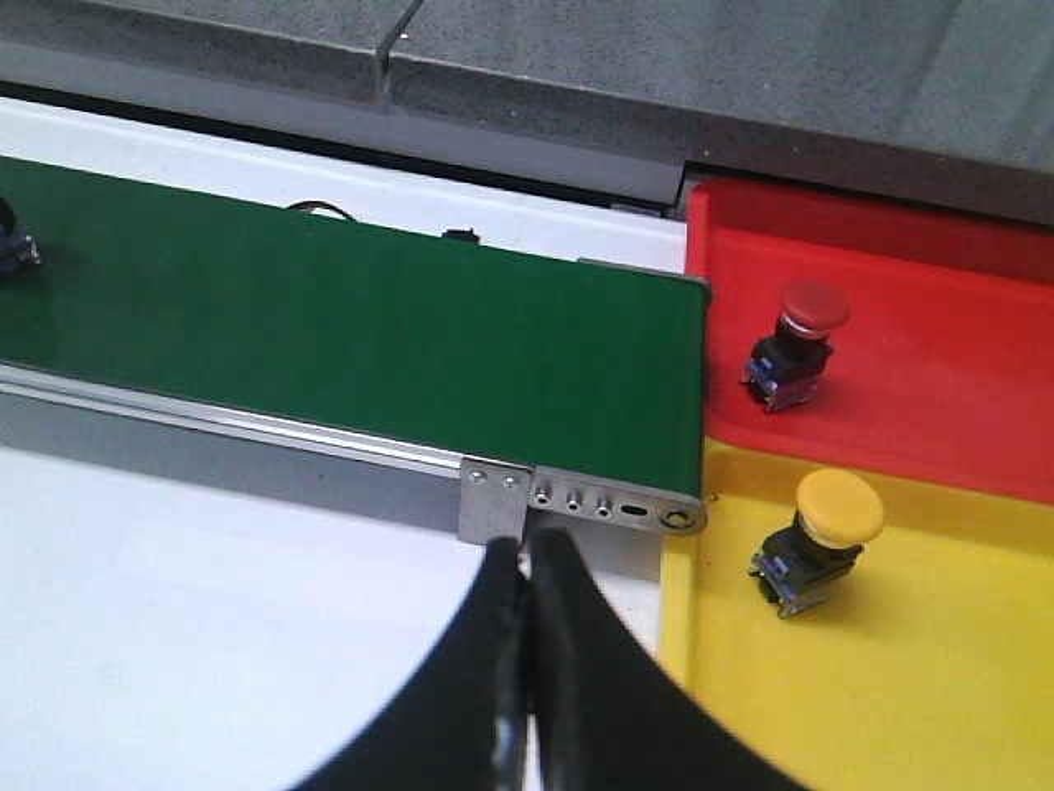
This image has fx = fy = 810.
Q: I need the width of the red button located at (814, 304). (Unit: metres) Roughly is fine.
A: 0.04 m
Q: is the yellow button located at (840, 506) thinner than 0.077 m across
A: yes
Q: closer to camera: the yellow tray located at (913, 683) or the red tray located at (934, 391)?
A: the yellow tray
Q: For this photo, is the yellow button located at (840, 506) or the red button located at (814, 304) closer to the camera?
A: the yellow button
